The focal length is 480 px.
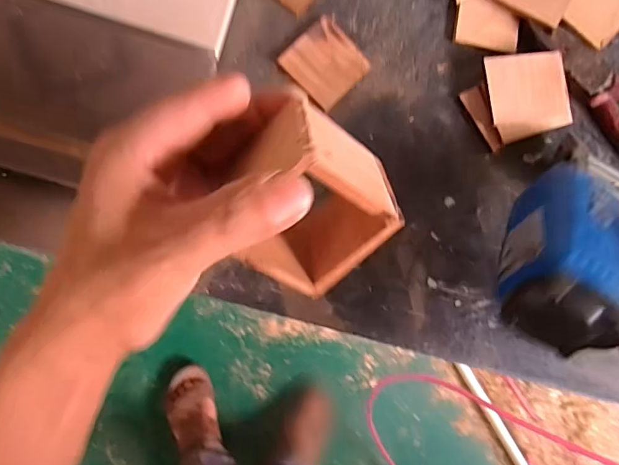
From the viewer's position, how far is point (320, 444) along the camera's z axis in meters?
1.136

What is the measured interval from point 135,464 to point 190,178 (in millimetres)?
1075

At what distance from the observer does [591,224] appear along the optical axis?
27.2 cm

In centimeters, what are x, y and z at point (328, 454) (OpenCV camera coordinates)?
(4.3, 52.3, 114.4)

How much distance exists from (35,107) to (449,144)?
0.291 meters

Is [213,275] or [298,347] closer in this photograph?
[213,275]

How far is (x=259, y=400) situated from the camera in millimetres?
1128

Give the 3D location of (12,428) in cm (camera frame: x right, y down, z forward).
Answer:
(-12.5, 8.2, 19.8)

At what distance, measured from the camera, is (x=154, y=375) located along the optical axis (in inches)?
43.37

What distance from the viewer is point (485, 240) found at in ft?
1.187

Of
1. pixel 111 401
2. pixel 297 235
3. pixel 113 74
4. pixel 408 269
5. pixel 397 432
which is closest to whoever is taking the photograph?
pixel 297 235

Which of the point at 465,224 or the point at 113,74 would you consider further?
the point at 465,224

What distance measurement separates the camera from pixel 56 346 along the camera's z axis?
195 mm

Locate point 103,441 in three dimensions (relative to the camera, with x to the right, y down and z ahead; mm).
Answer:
(-464, 470, 1069)

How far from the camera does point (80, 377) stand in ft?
0.674

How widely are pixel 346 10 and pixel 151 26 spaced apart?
143 millimetres

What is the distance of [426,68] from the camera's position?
36.4 cm

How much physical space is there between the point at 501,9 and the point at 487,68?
5.4 cm

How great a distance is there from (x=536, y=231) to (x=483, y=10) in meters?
0.193

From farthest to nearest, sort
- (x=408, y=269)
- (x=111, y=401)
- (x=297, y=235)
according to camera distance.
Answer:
(x=111, y=401) > (x=408, y=269) > (x=297, y=235)

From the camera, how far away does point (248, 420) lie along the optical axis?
1.121m

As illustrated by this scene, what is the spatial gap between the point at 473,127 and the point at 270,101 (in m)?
0.199

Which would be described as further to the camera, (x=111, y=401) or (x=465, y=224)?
(x=111, y=401)
